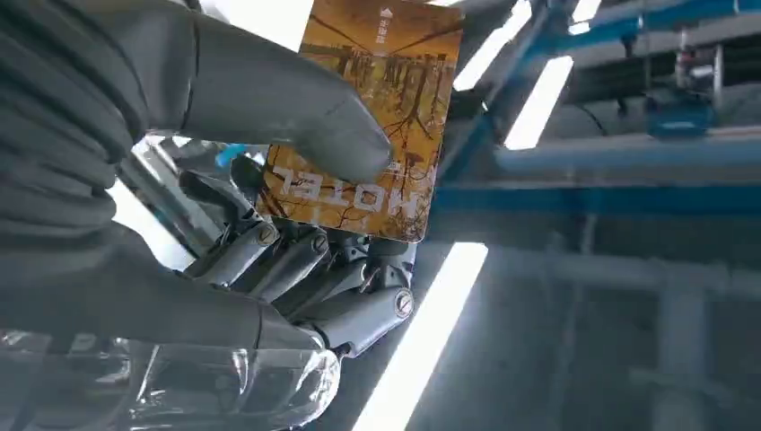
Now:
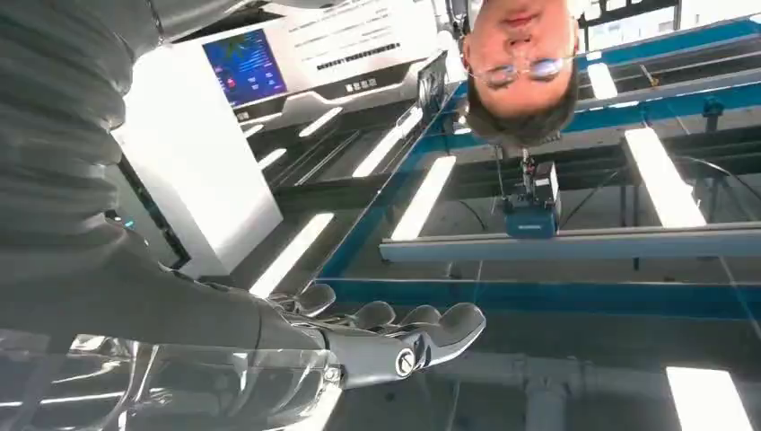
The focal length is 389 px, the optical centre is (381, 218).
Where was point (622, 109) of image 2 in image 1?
out of view
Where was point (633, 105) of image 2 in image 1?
out of view
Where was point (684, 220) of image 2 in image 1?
out of view
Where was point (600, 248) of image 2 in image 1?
out of view
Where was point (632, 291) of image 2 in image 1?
out of view
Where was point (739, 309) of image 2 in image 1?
out of view
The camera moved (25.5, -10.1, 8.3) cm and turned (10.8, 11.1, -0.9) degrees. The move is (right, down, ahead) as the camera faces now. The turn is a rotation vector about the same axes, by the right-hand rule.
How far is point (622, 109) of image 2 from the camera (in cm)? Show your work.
In image 1: out of view, so can't triangulate
Estimated depth ≈ 329.3 cm
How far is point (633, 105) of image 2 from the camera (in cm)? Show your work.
In image 1: out of view, so can't triangulate
Estimated depth ≈ 326.5 cm
